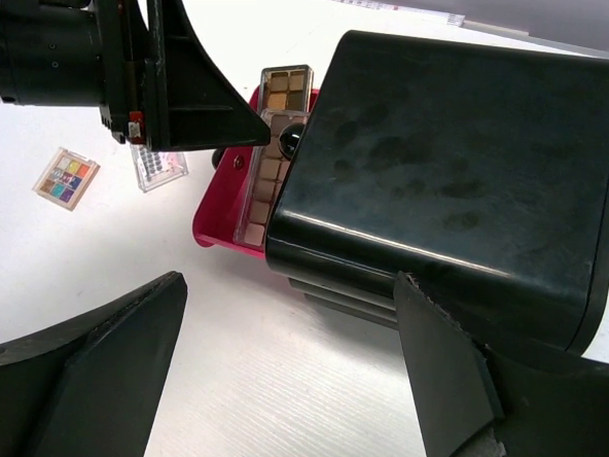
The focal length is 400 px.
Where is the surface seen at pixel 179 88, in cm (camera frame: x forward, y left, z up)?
(23.9, 7.4, 8.3)

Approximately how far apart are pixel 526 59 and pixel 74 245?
0.517 m

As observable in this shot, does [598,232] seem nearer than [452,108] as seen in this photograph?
Yes

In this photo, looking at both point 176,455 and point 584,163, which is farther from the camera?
point 176,455

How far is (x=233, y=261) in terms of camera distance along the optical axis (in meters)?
0.453

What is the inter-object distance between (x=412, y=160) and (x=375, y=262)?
67 mm

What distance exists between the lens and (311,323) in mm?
410

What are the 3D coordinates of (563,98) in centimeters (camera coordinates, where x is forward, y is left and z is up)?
(23.9, -15.5, 7.8)

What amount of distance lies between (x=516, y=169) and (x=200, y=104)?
0.191 metres

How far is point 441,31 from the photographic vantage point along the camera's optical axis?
0.502 m

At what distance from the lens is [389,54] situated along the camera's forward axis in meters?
0.279

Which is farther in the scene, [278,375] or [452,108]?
[278,375]

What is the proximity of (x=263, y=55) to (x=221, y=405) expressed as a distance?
0.439 meters

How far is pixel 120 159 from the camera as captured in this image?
54.0 centimetres

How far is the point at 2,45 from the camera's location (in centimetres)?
21.5

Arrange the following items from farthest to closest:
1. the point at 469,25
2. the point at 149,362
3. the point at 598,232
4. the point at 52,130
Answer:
the point at 52,130
the point at 469,25
the point at 598,232
the point at 149,362

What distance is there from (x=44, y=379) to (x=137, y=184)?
0.487 metres

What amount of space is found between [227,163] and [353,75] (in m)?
0.151

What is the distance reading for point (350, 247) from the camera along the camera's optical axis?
239 millimetres

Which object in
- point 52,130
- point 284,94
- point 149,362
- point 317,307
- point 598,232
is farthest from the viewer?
point 52,130

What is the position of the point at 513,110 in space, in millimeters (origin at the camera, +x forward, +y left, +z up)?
(243, -127, 71)

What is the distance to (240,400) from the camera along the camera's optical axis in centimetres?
39.9

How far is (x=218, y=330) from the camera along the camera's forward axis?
16.87 inches
